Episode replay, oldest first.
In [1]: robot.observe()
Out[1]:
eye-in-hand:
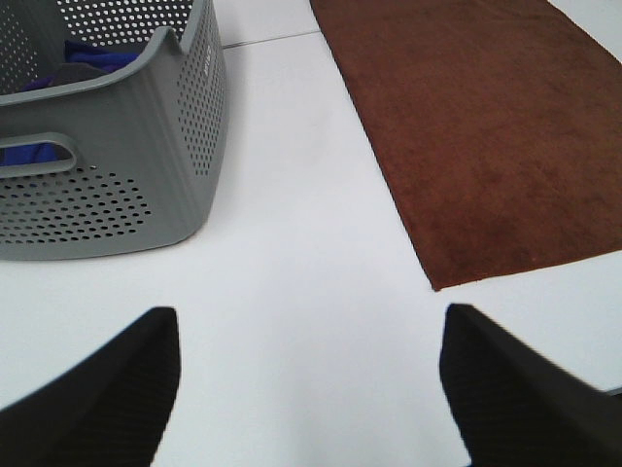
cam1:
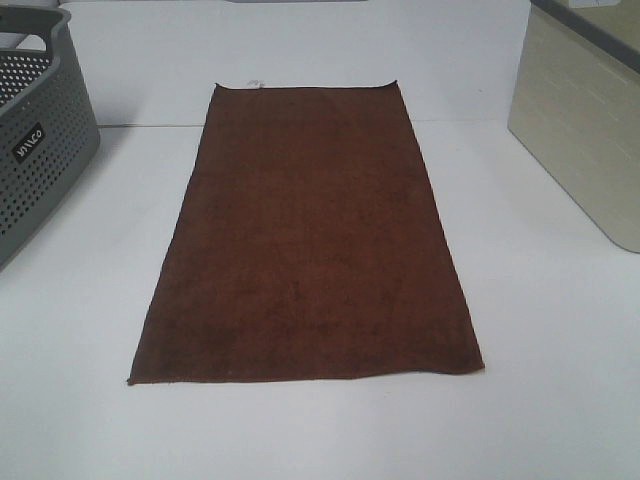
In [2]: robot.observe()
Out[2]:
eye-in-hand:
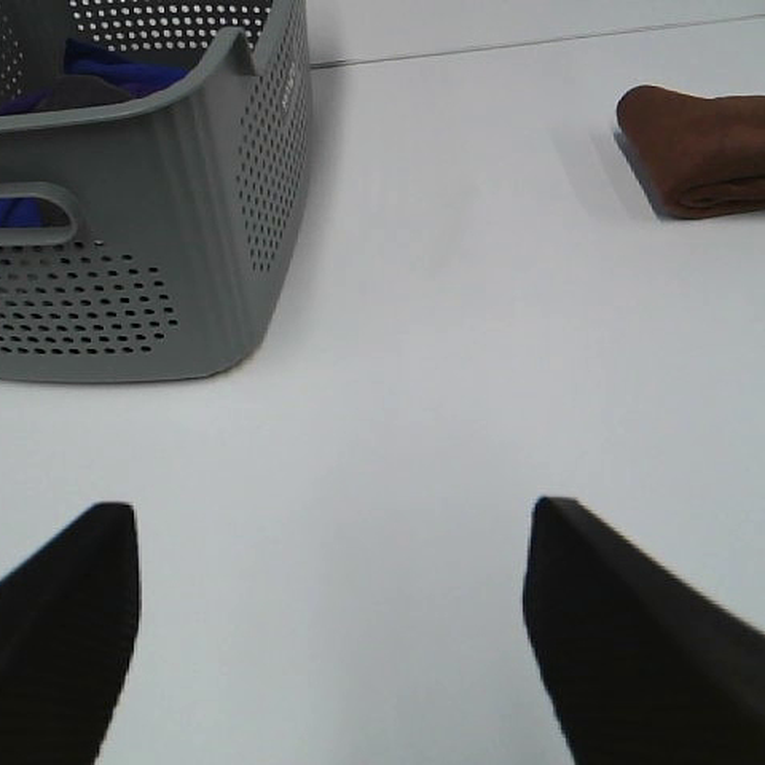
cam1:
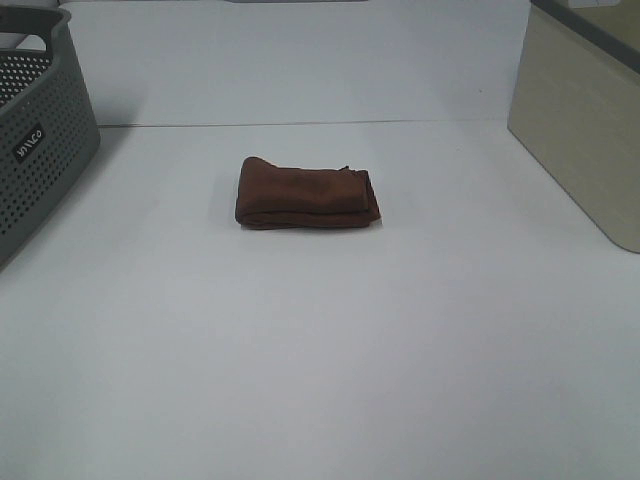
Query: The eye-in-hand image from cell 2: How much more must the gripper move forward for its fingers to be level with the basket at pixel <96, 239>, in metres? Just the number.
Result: 0.269
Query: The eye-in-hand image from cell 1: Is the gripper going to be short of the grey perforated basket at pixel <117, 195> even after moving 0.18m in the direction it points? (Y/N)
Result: Y
